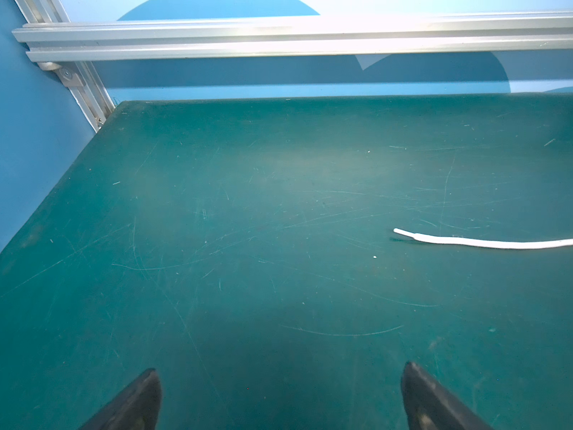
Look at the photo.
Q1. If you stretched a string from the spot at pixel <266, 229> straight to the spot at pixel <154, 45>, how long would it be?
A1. 267 millimetres

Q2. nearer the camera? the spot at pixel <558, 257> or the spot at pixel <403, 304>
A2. the spot at pixel <403, 304>

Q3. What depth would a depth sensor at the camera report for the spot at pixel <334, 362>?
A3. 149 millimetres

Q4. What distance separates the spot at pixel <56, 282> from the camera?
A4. 181 millimetres

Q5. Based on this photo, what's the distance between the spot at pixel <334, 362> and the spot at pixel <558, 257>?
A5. 208 millimetres

